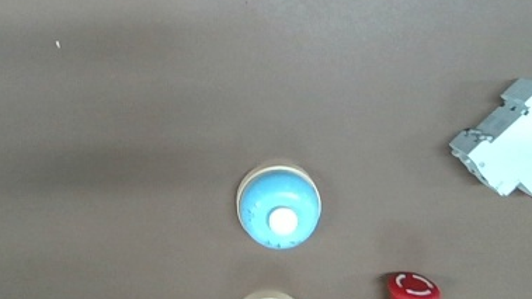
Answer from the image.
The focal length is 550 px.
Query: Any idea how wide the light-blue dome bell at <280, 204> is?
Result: Probably around 2.4 inches.
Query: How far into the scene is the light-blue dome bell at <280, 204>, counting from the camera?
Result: The depth is 15.3 inches.
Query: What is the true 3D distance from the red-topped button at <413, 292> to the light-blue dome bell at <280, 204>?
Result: Around 4.9 inches.
